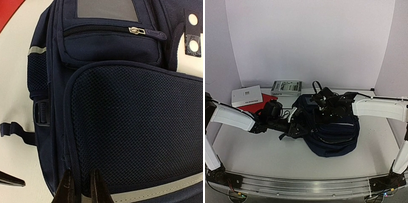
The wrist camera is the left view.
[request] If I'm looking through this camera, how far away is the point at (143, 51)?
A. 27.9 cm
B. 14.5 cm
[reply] B
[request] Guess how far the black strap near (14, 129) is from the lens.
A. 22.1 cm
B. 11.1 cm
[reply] A
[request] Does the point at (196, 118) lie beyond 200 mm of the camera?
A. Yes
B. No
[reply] B
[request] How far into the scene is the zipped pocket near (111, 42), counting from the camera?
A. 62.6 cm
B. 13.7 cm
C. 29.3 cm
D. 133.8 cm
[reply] B
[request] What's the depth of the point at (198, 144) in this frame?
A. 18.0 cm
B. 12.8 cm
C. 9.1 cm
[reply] B
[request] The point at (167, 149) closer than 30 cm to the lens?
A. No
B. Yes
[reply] B
